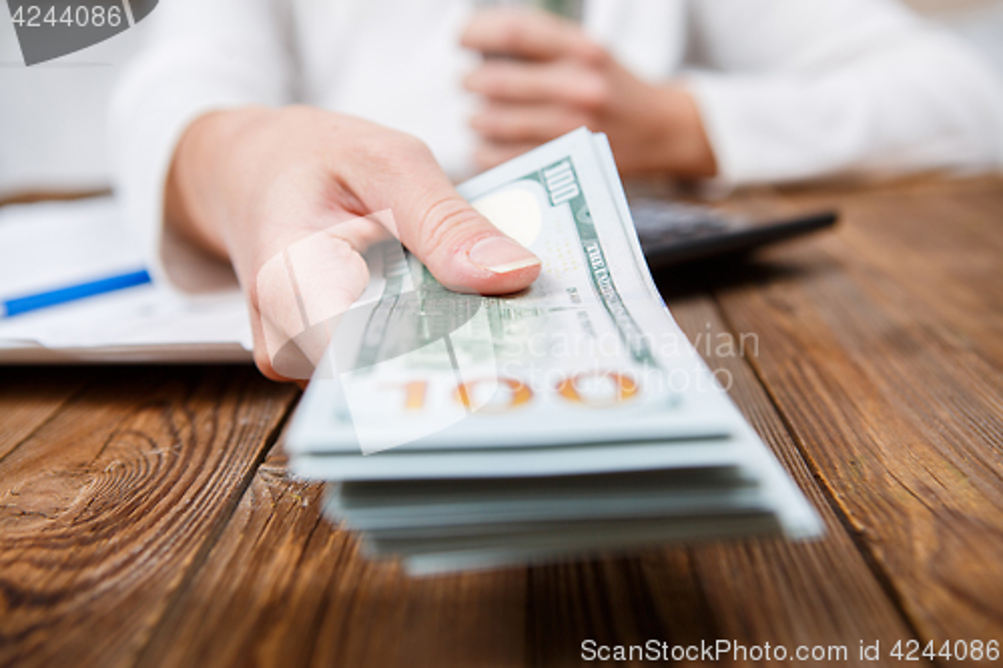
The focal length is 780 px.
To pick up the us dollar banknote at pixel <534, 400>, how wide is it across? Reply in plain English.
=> Looks like 2.8 inches.
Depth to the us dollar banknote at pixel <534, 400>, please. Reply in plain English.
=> Roughly 5.1 inches from the viewpoint.
